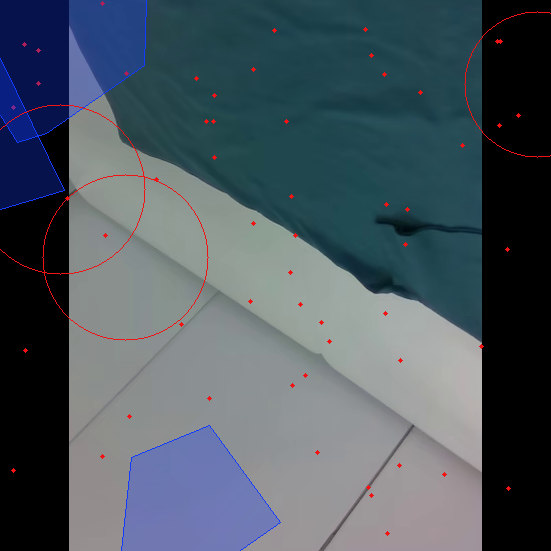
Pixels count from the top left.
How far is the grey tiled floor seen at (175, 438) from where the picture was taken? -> roughly 35.5 inches
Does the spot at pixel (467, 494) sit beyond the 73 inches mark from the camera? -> nope
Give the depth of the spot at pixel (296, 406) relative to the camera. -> roughly 36.0 inches
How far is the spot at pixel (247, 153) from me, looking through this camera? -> roughly 23.2 inches
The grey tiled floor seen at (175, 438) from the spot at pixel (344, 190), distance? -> roughly 21.1 inches
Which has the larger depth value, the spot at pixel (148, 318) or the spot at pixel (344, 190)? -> the spot at pixel (148, 318)
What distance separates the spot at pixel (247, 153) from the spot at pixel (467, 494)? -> roughly 21.5 inches
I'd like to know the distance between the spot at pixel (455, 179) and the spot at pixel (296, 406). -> roughly 22.5 inches
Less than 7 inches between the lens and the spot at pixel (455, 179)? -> nope
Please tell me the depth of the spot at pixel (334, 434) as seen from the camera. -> roughly 34.9 inches
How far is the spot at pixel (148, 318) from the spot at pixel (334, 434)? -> roughly 14.3 inches
